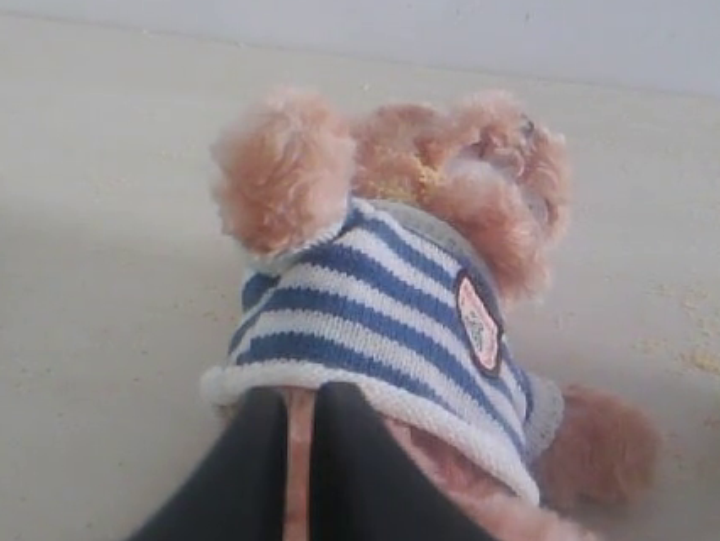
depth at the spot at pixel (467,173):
32 cm
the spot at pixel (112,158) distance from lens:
51 cm
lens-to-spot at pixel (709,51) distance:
66 cm
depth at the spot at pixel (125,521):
30 cm
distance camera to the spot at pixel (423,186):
32 cm
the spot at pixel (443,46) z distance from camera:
67 cm
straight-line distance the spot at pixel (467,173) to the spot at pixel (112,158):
27 cm
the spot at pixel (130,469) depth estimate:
32 cm
